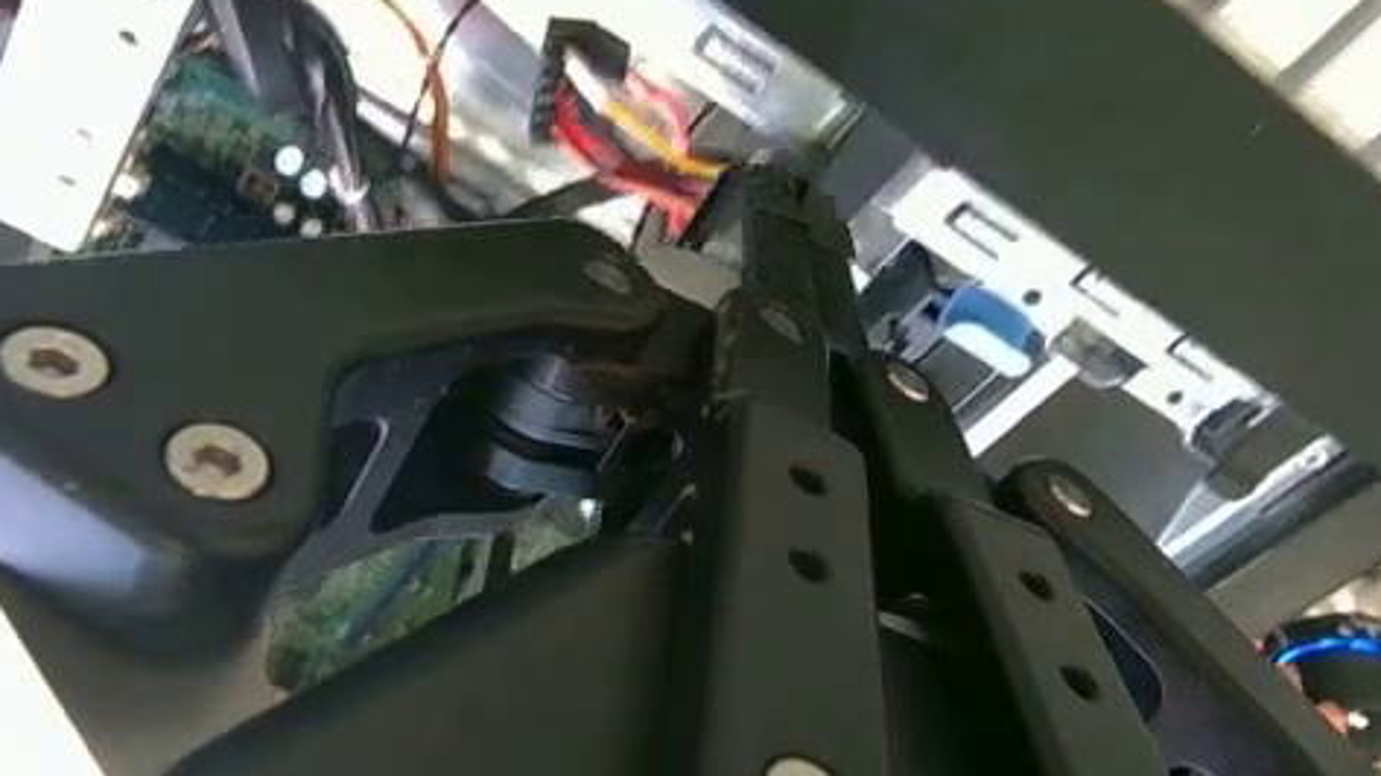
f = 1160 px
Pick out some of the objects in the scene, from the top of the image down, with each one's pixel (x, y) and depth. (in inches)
black cable: [570, 199]; 12.6 in
blue plastic part: [1008, 339]; 7.8 in
black cable: [413, 567]; 17.4 in

